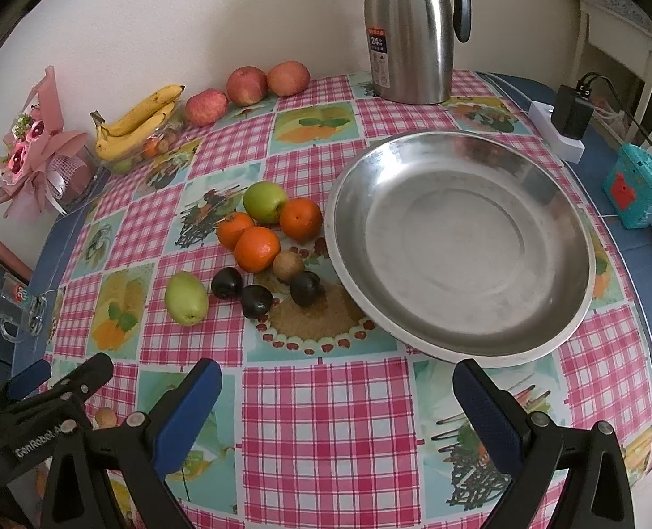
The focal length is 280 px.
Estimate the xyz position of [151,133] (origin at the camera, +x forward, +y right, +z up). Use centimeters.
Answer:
(37.7, -31.1, 23.9)

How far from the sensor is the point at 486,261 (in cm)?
20.2

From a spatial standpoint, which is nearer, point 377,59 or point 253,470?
point 253,470

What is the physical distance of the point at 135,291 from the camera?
26.2 centimetres

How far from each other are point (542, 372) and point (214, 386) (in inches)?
8.33

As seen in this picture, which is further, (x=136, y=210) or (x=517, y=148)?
(x=136, y=210)

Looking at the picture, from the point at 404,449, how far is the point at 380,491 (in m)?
0.034

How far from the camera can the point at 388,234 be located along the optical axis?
23.0 centimetres

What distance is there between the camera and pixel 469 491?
0.375ft

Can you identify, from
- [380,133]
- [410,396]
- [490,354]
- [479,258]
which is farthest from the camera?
[380,133]

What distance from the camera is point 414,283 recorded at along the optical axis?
20.5 cm

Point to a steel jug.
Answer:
(408, 38)

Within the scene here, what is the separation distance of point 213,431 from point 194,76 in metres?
0.587

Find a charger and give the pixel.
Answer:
(569, 113)

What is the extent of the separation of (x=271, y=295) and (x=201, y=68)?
49.7 centimetres

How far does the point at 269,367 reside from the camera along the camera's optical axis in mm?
193

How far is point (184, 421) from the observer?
0.070 metres

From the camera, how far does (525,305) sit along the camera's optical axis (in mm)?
174

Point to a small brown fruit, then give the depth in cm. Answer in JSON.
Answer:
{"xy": [288, 266], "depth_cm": 20.8}

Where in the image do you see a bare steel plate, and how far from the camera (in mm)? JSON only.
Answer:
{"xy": [449, 243], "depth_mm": 217}

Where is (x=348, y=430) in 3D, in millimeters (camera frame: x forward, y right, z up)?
(157, 14, -110)

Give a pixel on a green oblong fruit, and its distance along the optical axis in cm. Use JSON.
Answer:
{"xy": [185, 298], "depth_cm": 20.1}

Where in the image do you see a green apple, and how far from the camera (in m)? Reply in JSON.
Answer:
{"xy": [264, 202], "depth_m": 0.237}
